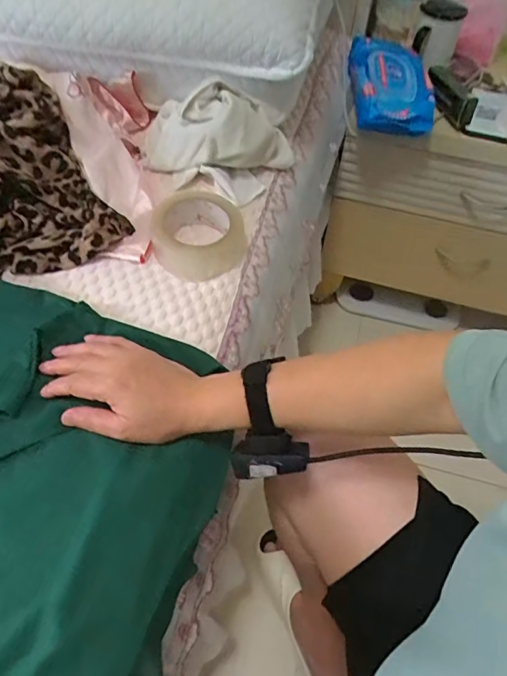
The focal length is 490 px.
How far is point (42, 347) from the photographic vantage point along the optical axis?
20.10 inches

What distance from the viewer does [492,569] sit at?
0.272 m

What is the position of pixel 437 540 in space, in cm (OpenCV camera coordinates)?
(20.5, 22.5, 54.9)

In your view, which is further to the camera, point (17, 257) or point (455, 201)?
point (455, 201)

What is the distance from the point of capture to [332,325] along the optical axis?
120.9 centimetres

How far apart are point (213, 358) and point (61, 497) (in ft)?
0.641

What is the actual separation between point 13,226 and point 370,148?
551 millimetres

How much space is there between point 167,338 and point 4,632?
0.285m

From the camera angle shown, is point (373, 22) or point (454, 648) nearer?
point (454, 648)

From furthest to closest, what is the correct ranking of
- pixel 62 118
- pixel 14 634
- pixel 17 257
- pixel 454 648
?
pixel 62 118 → pixel 17 257 → pixel 14 634 → pixel 454 648

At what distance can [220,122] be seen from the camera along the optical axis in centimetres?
62.2

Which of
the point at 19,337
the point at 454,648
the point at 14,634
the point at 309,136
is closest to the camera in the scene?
the point at 454,648

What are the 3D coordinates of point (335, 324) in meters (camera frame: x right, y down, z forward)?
(0.199, -0.033, 1.206)

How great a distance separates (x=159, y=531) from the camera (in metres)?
0.433

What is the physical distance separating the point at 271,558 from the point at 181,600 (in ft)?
1.034

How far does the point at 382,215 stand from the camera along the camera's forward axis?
900 millimetres

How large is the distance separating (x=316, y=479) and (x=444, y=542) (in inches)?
6.66

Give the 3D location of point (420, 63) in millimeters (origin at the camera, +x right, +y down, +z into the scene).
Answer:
(266, -438, 789)

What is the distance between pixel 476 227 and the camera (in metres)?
0.861

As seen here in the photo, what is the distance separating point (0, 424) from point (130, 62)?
0.524m

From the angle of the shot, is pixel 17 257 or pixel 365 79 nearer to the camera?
pixel 17 257

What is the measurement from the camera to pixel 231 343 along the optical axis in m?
0.551

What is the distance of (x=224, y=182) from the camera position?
25.52 inches
